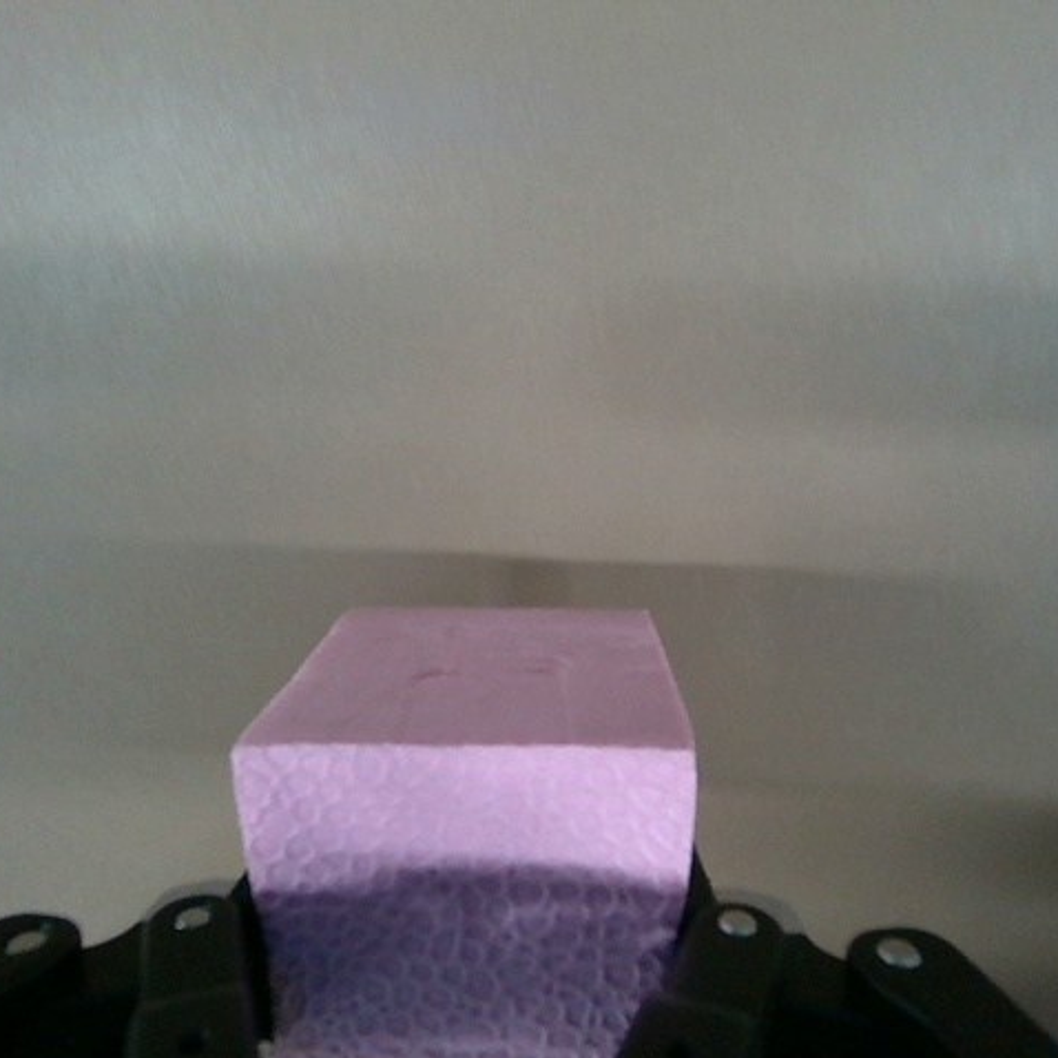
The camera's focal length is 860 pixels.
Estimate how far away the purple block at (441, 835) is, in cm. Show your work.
Real span ≈ 5.9 cm
Edges: (244, 835), (691, 835)
Span in pixels = 691 - 244 = 447 px
Distance from the camera = focal length * real span / span in pixels = 860 * 5.9 / 447 = 11.4 cm
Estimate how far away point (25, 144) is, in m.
0.196
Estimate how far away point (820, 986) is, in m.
0.108
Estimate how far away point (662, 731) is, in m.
0.117
